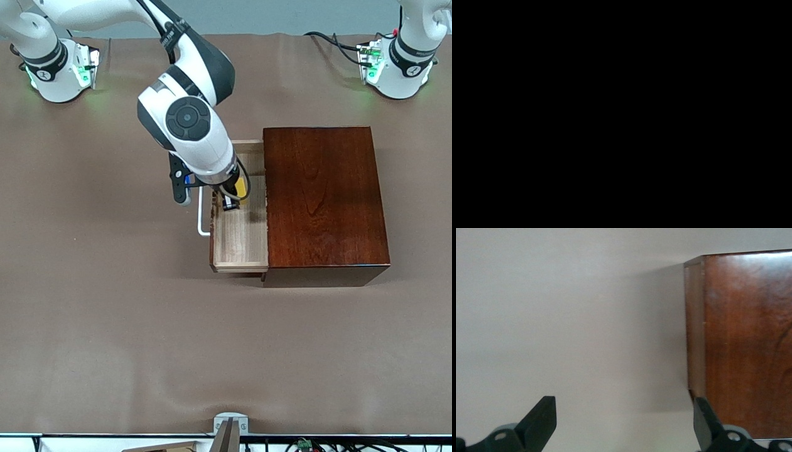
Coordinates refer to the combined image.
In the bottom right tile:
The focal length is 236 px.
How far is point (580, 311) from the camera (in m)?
0.621
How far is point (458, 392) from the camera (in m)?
0.674
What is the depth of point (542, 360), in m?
0.649
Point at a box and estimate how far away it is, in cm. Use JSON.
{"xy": [764, 342], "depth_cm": 40.1}
